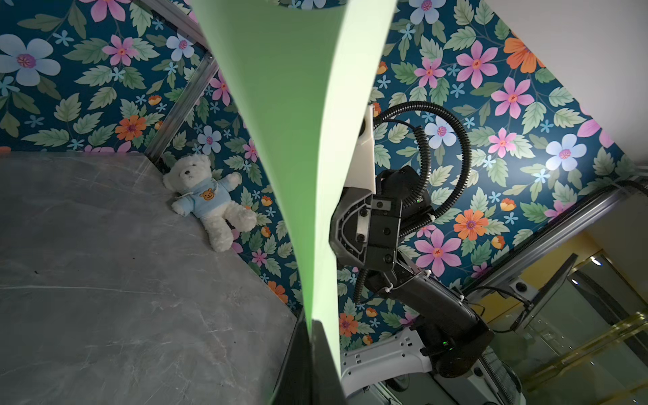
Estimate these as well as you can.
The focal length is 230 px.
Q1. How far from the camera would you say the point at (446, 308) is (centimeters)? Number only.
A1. 37.4

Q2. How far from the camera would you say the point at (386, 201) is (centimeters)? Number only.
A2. 21.8

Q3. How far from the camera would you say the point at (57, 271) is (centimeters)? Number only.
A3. 38.6

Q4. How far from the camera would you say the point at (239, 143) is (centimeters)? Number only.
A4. 75.2

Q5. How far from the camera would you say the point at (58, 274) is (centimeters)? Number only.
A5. 38.4

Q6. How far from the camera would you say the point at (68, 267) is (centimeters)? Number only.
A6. 40.2

